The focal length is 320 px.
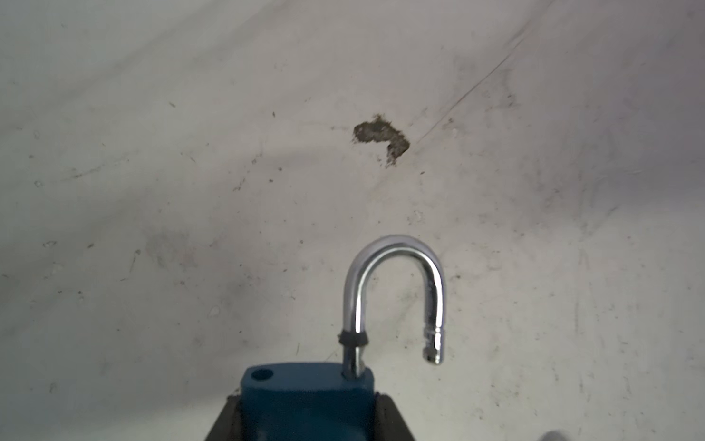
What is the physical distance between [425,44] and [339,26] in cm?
5.3

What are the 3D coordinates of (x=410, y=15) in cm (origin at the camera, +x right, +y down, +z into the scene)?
(3.3, -11.5, 20.5)

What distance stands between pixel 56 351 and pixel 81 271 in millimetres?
32

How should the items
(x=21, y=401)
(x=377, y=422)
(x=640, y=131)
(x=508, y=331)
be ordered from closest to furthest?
1. (x=377, y=422)
2. (x=21, y=401)
3. (x=508, y=331)
4. (x=640, y=131)

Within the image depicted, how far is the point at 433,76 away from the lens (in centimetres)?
20.1

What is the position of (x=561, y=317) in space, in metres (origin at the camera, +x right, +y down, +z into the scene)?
(0.113, 0.050, 0.192)

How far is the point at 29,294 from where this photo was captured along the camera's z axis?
0.387 feet

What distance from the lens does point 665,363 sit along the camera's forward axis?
0.675 feet

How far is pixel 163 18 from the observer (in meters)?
0.16

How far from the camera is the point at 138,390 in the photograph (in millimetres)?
123

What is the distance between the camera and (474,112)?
0.668 feet

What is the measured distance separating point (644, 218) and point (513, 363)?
12.7 cm

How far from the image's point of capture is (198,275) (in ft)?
0.46

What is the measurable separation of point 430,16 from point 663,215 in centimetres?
18.6

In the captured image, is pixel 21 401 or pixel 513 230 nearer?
pixel 21 401

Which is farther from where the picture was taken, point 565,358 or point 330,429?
point 565,358

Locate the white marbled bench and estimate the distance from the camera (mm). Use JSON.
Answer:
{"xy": [110, 150], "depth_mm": 139}

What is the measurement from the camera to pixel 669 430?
0.646 feet
